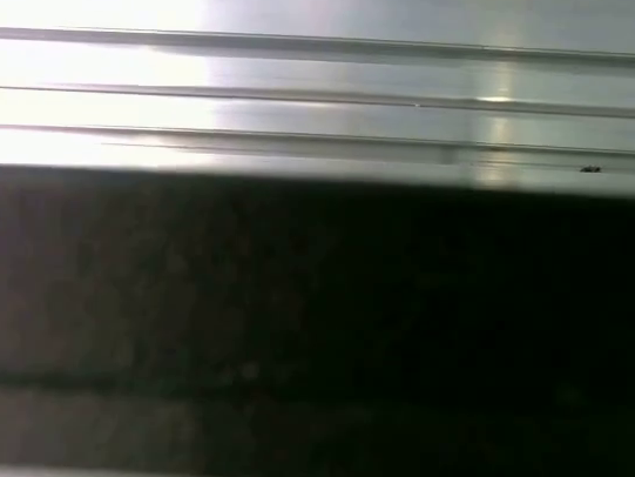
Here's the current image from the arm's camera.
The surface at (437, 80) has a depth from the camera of 8in.
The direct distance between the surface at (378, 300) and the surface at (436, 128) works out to 4in.
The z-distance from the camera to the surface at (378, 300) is 5in.
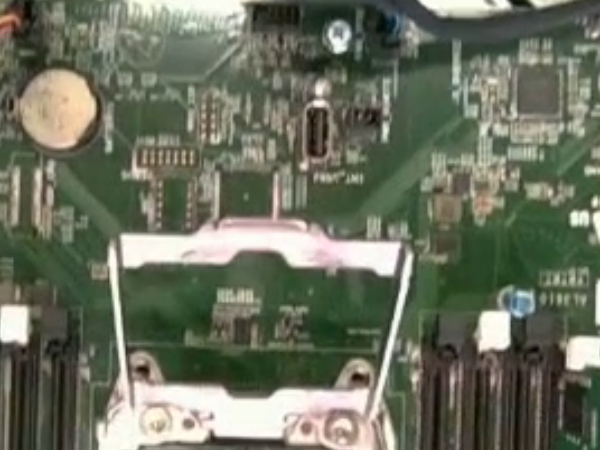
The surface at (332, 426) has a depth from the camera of 9in.
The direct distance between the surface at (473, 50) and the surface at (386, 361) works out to 3in.
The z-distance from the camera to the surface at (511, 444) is 9in.
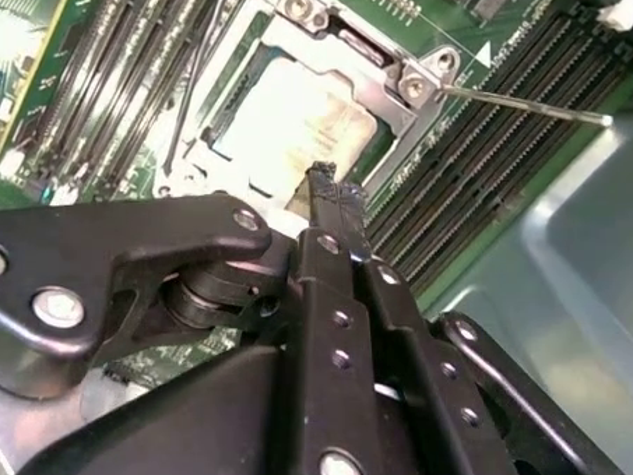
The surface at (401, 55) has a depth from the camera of 7in.
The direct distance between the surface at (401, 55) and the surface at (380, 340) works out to 4in.
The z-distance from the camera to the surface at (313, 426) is 3in.
